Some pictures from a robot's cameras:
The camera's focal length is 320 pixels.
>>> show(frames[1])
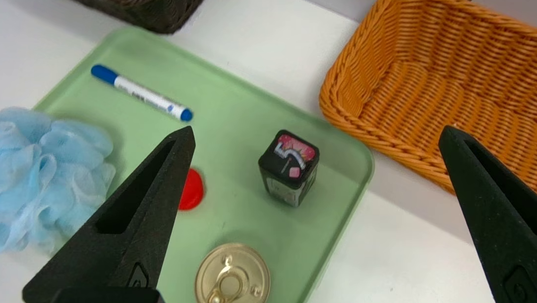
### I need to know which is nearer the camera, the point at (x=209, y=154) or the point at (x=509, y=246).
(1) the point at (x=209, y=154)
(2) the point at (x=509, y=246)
2

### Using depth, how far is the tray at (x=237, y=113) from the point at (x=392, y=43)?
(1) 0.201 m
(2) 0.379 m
1

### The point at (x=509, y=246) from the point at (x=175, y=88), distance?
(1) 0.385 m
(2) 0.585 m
1

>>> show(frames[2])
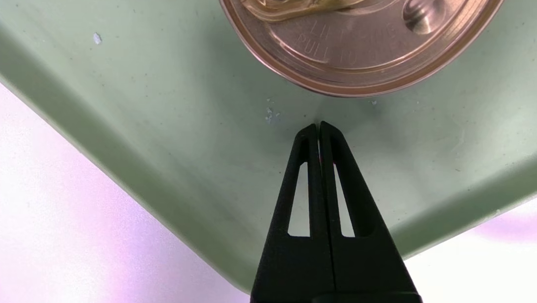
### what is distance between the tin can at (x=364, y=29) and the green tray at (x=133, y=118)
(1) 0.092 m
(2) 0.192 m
1

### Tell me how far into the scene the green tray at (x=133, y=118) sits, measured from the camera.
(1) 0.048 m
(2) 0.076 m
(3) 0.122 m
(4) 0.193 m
3

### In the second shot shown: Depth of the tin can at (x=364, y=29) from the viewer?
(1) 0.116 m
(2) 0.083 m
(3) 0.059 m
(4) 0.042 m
1

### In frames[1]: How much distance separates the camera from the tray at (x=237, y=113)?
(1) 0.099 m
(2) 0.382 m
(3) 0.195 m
2

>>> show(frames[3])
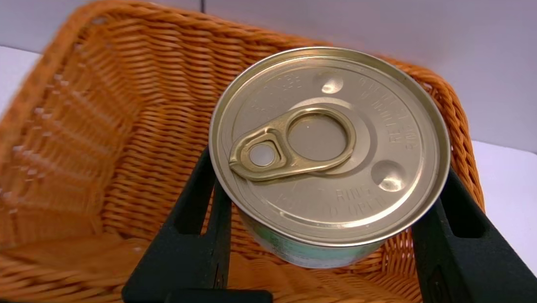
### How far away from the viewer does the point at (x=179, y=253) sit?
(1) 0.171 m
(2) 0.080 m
2

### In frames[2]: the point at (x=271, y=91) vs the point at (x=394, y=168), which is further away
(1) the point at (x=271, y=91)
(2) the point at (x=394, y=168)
2

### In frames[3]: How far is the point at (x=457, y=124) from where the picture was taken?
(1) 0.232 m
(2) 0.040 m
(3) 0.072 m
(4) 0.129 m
1

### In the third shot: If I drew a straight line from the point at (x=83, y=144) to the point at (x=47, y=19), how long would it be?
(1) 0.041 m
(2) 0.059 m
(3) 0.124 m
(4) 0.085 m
3

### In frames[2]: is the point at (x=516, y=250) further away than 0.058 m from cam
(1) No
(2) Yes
2

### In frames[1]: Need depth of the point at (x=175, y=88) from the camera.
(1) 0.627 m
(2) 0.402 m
2

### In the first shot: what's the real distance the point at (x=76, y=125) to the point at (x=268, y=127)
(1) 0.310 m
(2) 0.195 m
2

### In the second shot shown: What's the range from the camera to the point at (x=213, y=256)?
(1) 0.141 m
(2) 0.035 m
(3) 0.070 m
1

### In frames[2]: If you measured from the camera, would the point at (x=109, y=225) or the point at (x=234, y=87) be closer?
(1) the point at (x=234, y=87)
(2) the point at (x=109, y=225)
1

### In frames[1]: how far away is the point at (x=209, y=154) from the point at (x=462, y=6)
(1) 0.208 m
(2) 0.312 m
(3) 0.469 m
2

